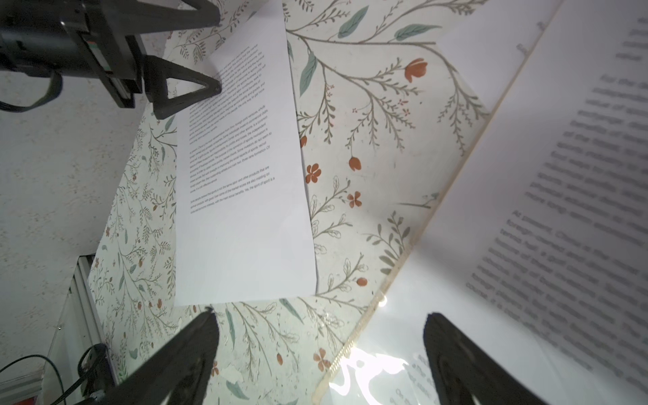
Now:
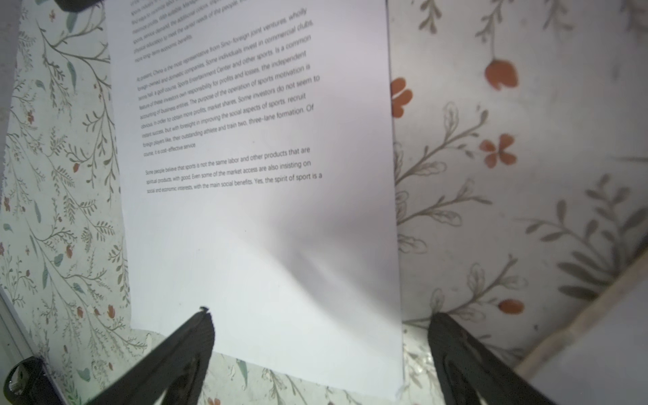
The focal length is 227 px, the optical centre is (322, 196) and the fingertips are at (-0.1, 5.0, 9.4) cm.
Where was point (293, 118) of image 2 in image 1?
[262, 154]
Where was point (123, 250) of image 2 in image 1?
[173, 260]
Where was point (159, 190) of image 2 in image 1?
[197, 210]
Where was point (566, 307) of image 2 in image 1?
[382, 280]
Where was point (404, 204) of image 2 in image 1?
[317, 227]
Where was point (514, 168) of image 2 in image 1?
[360, 208]
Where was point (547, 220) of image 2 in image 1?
[374, 234]
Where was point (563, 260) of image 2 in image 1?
[381, 254]
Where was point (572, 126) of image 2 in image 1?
[381, 188]
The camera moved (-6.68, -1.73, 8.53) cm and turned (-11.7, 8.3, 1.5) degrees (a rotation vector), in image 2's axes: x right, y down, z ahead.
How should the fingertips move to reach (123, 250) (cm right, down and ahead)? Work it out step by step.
In image 1: (173, 260)
Lens distortion: small, but non-square pixels can throw off triangulation
Estimated depth ≈ 18.7 cm
Right of the camera ≈ -16.4 cm
Down from the camera ≈ 4.2 cm
Offset = (right, down, depth) - fingertips = (-16.4, 4.2, 18.7) - (-0.1, 5.0, 9.4) = (-16.3, -0.8, 9.3) cm
Is that point where the fingertips would close? no
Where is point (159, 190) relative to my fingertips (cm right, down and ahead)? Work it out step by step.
In image 1: (197, 210)
Lens distortion: small, but non-square pixels can throw off triangulation
Estimated depth ≈ 16.4 cm
Right of the camera = (x - centre x) × depth / focal length = (159 - 322) × 16.4 / 227 = -11.8 cm
Down from the camera = (y - centre y) × depth / focal length = (190 - 196) × 16.4 / 227 = -0.4 cm
Offset = (right, down, depth) - fingertips = (-11.8, -0.4, 16.4) - (-0.1, 5.0, 9.4) = (-11.7, -5.4, 7.0) cm
Is that point where the fingertips would close? no
